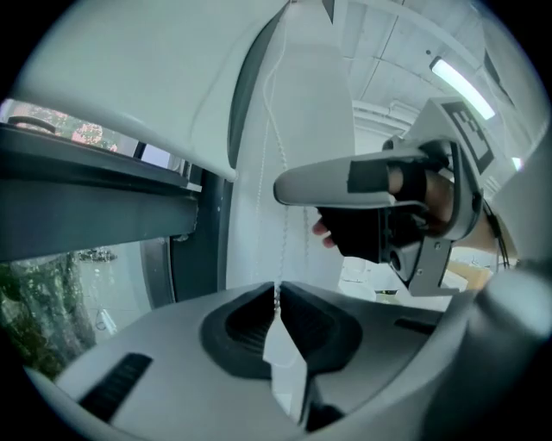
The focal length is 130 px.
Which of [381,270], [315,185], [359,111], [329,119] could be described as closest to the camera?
[315,185]

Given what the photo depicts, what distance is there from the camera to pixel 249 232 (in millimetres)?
246

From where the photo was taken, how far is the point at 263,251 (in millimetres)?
243

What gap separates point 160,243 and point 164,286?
0.113 meters

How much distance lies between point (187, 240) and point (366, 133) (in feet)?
8.067

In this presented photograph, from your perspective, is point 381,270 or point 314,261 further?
point 381,270

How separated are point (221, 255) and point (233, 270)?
0.048m

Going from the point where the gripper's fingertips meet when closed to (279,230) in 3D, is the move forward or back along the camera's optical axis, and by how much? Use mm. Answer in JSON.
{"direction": "forward", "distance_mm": 127}

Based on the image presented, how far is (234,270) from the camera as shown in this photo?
0.832 ft

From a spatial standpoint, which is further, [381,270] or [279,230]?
[381,270]

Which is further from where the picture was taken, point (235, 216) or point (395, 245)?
point (235, 216)

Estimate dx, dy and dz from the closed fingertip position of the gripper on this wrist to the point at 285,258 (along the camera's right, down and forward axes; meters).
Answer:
(0.007, 0.021, 0.127)

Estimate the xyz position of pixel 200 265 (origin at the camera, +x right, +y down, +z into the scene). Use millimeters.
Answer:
(-150, 92, 226)

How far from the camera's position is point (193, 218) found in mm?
215

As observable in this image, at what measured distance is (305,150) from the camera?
22.1 cm

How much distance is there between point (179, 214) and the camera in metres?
0.183

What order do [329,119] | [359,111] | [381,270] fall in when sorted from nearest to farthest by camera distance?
1. [329,119]
2. [359,111]
3. [381,270]

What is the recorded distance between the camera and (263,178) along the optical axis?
0.779 ft

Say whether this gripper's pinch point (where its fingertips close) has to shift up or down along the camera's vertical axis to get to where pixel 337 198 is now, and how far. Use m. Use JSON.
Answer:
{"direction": "up", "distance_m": 0.066}

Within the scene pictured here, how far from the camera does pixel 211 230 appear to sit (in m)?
0.218

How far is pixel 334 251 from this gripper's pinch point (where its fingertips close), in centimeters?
14.7

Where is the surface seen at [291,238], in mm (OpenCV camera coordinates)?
(26, 35, 234)

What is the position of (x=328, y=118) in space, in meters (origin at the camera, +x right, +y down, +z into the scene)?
(0.102, -0.201, 0.210)

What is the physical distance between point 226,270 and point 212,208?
13.4 cm

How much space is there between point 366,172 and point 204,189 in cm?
24.0

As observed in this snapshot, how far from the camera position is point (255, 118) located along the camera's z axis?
23.4 cm

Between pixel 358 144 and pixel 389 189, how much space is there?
222.3cm
